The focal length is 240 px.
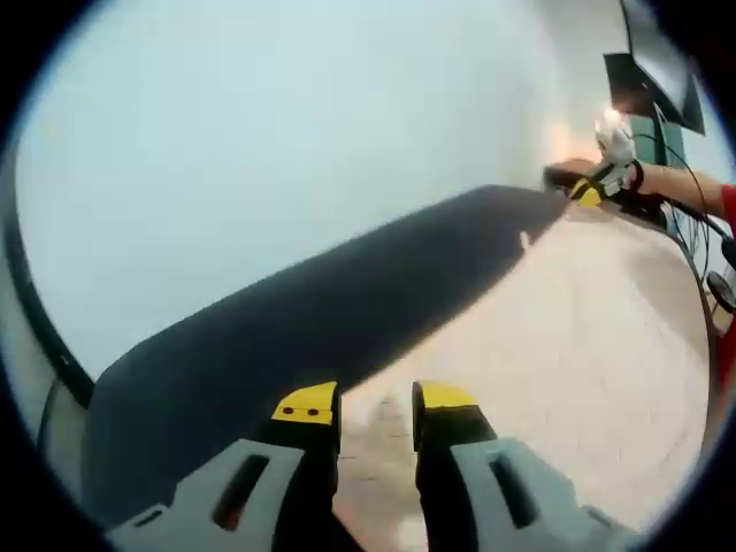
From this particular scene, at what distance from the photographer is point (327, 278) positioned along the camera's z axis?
0.35 metres

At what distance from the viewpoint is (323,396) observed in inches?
3.84

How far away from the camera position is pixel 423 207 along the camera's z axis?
22.99 inches

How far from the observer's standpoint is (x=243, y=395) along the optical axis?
0.19 meters

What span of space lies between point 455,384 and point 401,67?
61.0 cm

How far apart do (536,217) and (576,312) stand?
0.985ft

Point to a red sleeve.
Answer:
(728, 207)

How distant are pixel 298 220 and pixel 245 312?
0.19 meters

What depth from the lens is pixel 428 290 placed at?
0.28m

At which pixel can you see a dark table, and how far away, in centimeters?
(288, 322), 28.0 centimeters

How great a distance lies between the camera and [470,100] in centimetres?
56.5

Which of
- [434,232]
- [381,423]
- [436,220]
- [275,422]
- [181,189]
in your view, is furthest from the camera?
[436,220]

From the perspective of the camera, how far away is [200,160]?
271mm

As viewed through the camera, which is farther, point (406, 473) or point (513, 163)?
point (513, 163)

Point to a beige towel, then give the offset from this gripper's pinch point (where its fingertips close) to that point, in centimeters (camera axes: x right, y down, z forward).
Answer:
(564, 345), offset (17.4, 1.2, 3.9)

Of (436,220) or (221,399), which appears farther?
(436,220)

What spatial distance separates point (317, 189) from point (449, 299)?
30.2 cm

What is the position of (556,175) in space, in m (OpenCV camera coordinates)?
(1.037, -0.572, 1.014)

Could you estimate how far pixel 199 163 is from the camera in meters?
0.27

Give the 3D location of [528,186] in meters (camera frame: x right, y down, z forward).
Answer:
(0.746, -0.429, 0.951)
